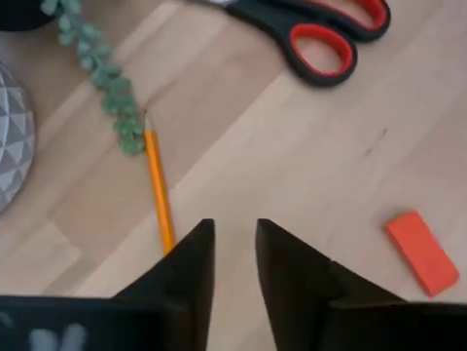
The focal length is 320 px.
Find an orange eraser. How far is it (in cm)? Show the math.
Position in the image: (435, 271)
Opposite edges: (398, 216), (446, 288)
Apparent size = √((446 - 398)² + (288 - 216)²) = 87 px
Real size ≈ 4.8 cm
Distance from the camera = focal length × real size / apparent size = 320 × 4.8 / 87 = 17.7 cm
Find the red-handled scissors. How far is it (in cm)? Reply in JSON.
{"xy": [293, 19], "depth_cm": 20.0}
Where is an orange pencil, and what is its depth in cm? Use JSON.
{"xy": [159, 185], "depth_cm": 19.6}
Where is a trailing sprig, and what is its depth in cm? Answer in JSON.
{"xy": [79, 33], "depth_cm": 18.3}
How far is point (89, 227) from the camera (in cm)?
19.9
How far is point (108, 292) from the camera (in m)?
0.194
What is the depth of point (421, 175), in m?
0.195
